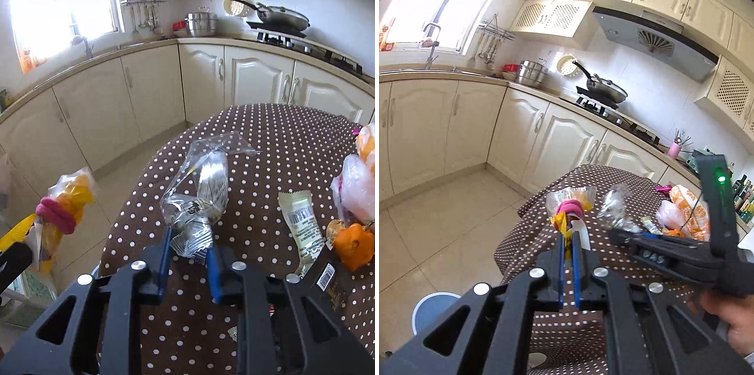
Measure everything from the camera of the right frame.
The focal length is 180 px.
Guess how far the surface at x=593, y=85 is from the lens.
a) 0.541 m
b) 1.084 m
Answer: b) 1.084 m
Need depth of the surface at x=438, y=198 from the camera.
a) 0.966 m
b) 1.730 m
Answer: a) 0.966 m
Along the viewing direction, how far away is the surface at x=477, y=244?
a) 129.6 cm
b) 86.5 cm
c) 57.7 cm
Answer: b) 86.5 cm
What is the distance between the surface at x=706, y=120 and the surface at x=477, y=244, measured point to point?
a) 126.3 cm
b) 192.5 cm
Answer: b) 192.5 cm
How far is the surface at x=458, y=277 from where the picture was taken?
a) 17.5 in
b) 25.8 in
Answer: b) 25.8 in
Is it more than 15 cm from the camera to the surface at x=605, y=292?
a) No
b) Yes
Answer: a) No
